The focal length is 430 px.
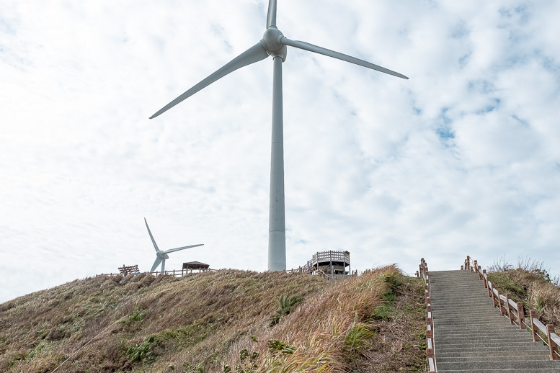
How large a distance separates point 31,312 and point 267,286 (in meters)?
20.3

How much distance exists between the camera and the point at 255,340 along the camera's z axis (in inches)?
382

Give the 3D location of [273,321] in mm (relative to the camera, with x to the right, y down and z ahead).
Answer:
(-259, 5561, 17722)

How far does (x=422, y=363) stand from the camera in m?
11.4

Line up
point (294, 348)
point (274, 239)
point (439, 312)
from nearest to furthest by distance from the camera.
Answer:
point (294, 348) → point (439, 312) → point (274, 239)

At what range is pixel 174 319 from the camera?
24253 millimetres

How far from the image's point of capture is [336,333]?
11390mm

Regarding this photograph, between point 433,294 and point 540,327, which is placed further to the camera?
point 433,294

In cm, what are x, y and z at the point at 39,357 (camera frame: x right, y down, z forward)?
(-1242, 886, 2248)

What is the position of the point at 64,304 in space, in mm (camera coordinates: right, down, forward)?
(-17149, 9467, 34616)

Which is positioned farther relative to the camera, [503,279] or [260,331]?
[503,279]

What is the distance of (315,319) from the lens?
13.4 meters

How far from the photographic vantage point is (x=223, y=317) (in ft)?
75.6

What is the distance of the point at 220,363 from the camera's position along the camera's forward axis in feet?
39.4

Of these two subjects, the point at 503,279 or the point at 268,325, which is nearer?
the point at 268,325

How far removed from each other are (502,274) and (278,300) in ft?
41.4

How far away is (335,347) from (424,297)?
942 centimetres

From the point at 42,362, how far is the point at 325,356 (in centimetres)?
1647

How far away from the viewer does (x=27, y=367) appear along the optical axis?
20.4 metres

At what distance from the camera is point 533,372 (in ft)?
35.9

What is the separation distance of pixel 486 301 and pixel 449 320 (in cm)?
338

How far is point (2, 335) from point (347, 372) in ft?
95.1

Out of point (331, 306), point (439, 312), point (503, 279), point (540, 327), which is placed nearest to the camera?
point (540, 327)
